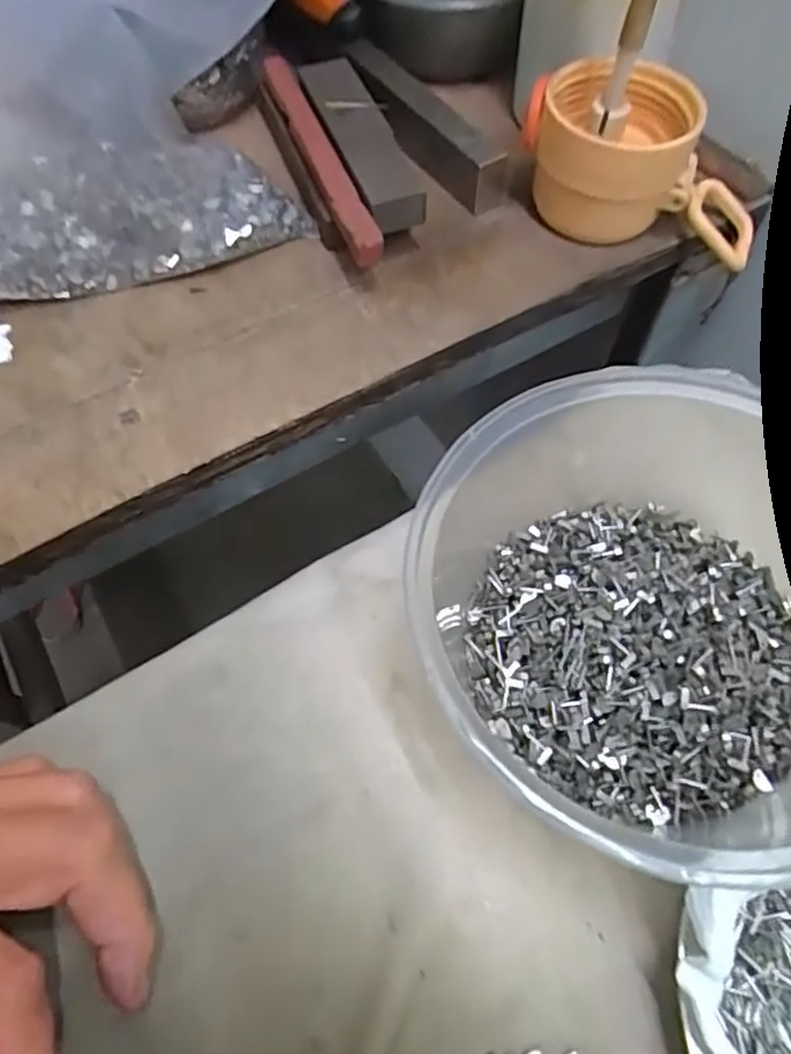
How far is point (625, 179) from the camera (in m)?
0.266
